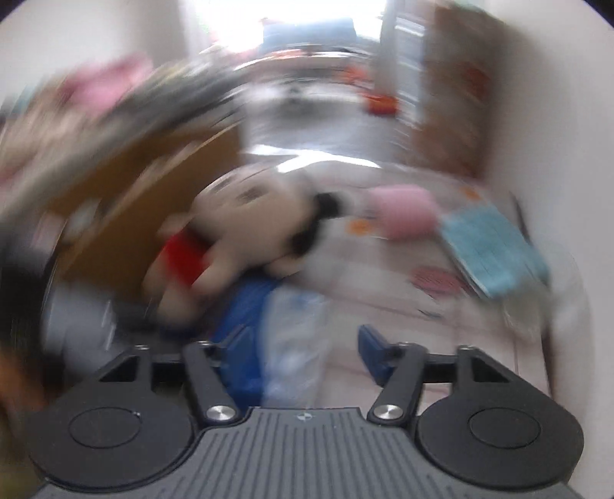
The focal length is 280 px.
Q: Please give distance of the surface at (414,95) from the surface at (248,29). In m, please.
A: 3.261 m.
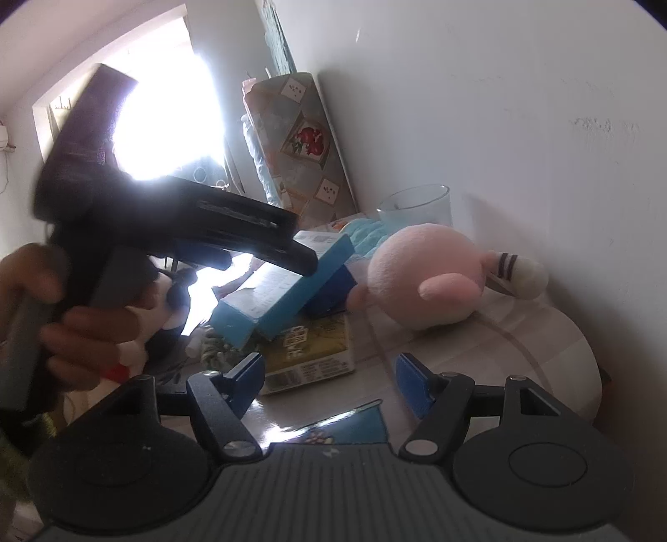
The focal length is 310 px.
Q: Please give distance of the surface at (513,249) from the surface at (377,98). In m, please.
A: 0.296 m.
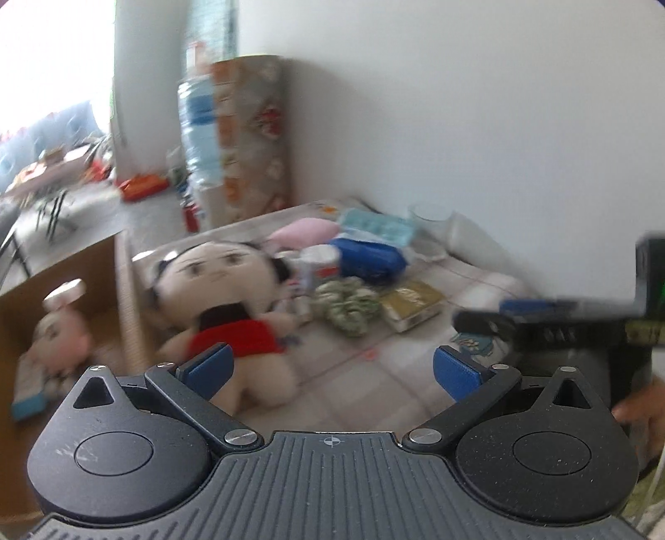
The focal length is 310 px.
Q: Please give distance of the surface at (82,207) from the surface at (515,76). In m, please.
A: 2.812 m.
